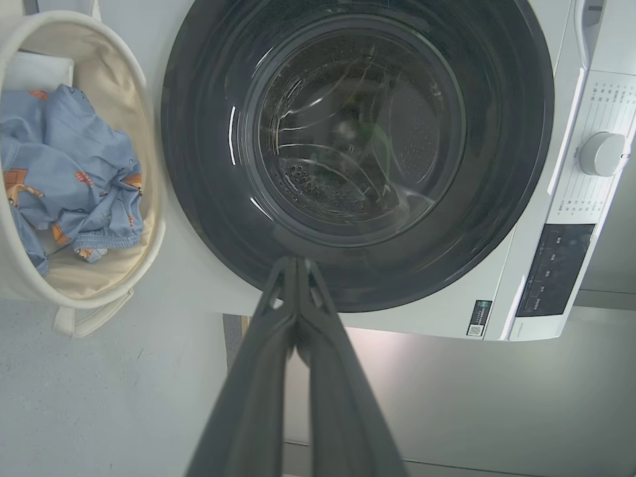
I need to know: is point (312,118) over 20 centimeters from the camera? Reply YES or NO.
YES
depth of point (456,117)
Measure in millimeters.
429
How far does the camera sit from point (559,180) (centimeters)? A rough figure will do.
44
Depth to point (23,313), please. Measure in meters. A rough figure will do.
0.48
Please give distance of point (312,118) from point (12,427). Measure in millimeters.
664
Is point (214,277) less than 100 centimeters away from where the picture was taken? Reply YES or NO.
YES
